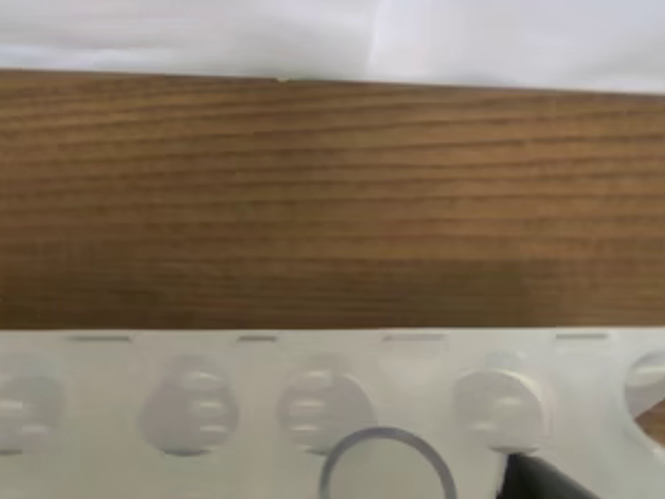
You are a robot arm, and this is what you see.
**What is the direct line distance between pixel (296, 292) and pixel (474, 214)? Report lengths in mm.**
72 millimetres

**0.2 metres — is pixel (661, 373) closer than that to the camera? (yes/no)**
Yes

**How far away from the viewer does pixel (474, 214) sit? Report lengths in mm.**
270 millimetres

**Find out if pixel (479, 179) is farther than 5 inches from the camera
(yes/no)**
Yes

